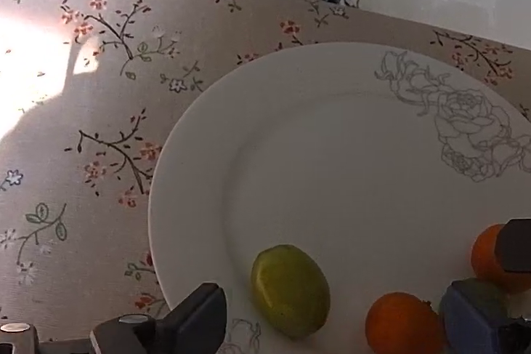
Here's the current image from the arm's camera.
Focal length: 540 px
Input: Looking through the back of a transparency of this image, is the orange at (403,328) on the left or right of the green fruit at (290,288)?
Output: Left.
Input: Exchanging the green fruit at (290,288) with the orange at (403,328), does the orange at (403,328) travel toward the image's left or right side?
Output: Left.
